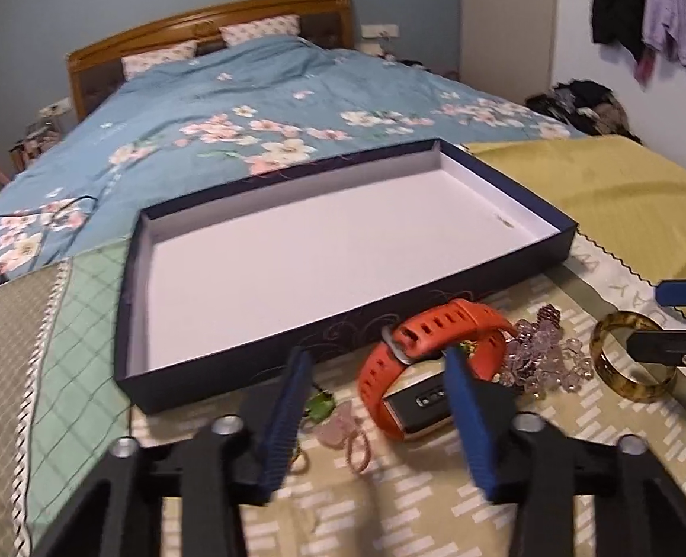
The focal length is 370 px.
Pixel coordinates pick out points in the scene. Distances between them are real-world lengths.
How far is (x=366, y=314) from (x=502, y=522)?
0.112m

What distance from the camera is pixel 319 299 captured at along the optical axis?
0.714ft

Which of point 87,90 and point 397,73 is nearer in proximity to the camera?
point 397,73

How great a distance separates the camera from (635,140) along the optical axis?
1.138 meters

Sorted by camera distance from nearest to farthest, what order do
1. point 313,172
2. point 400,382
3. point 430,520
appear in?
point 430,520, point 400,382, point 313,172

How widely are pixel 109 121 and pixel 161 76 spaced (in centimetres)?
50.2

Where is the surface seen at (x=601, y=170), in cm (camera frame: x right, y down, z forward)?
(29.9, -12.4, 33.3)

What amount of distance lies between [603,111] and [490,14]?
1152 millimetres

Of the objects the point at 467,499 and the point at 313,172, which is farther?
the point at 313,172

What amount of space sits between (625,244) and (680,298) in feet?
0.273

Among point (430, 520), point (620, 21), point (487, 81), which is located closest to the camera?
point (430, 520)

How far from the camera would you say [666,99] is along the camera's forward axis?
94.8cm

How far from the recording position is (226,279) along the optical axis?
238 mm

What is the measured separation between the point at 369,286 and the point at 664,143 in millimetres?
1707

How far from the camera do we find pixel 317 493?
131 mm

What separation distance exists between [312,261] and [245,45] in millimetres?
1883

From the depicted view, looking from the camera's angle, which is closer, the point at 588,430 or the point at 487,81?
the point at 588,430

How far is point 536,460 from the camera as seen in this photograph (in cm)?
5.9

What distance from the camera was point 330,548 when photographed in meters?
0.112

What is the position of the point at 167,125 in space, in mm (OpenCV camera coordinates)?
(-423, -352, 739)

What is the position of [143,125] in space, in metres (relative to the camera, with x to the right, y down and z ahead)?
(-0.528, -0.385, 0.786)

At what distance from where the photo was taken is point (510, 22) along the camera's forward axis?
165.2 centimetres

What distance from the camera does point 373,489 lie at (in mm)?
131
